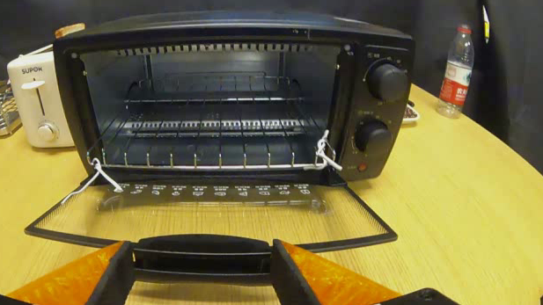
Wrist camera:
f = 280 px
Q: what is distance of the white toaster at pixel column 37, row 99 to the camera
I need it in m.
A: Its depth is about 0.265 m.
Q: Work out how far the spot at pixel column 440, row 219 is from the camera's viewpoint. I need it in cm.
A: I'd say 26.6 cm.
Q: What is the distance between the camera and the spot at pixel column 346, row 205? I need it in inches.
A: 11.3 in or so.
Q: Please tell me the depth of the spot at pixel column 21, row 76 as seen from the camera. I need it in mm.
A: I'd say 240 mm.
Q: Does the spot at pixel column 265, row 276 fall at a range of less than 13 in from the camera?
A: Yep
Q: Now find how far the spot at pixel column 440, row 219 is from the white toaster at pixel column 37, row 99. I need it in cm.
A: 51.5 cm
